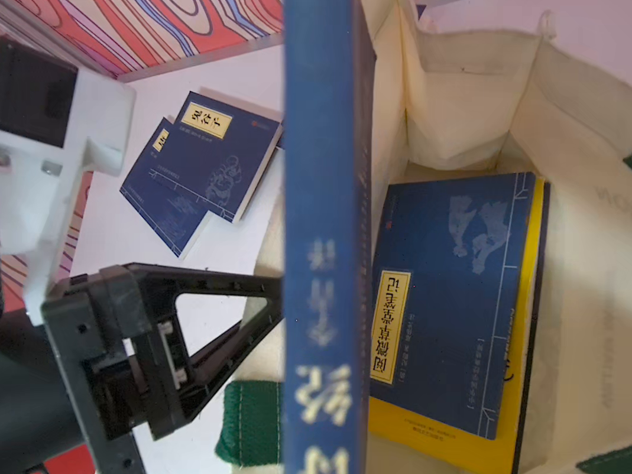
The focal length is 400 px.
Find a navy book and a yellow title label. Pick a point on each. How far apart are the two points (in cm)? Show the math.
Navy book: pixel (456, 224), depth ≈ 32.6 cm
Yellow title label: pixel (389, 352), depth ≈ 33.5 cm
Gap in the image plane ≈ 11.3 cm
Depth gap = 33.5 − 32.6 = 0.9 cm
Total distance = √(gap in the image plane² + depth gap²) = √(11.3² + 0.9²) = 11.3 cm
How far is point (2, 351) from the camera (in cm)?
15.1
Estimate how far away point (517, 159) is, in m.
0.322
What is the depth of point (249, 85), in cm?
56.7
